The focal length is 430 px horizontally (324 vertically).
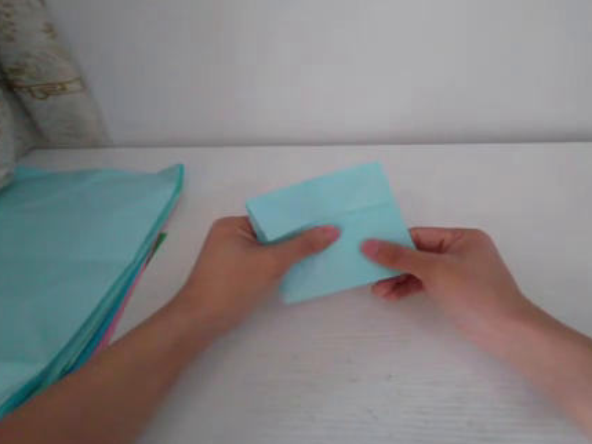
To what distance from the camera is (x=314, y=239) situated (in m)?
0.327

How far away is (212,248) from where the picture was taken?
0.314 m

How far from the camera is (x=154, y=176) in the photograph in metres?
0.489

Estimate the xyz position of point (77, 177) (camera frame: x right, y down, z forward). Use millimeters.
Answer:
(-244, -69, 504)

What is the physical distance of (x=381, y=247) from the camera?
0.325 metres

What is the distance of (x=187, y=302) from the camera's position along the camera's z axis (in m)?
0.296

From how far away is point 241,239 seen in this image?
1.013ft

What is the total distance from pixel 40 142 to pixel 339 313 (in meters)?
0.482

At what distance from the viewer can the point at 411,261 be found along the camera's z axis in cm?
31.1

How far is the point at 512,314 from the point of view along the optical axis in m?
0.275

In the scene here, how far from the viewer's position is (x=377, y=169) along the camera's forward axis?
32.1 cm

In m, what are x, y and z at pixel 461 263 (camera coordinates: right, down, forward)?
(0.108, 0.034, 0.292)

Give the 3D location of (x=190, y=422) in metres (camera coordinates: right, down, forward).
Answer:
(-0.060, 0.150, 0.315)
